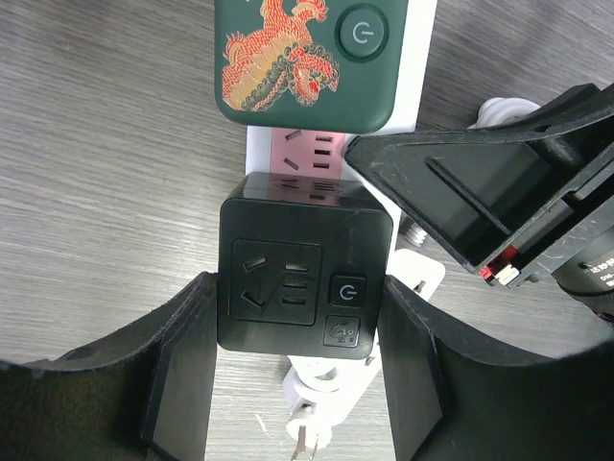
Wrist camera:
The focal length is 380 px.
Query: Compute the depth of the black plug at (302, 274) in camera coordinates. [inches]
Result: 5.0 inches.
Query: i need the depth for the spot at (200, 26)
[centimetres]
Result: 19.0 centimetres.
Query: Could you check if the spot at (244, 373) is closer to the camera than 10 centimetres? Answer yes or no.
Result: No.
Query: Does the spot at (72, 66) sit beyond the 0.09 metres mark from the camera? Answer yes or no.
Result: Yes.
